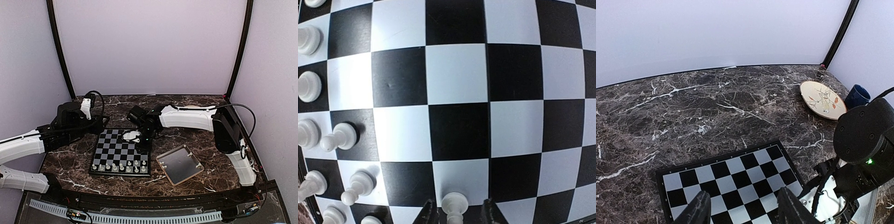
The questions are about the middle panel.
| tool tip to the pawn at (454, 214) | 0.4 centimeters |
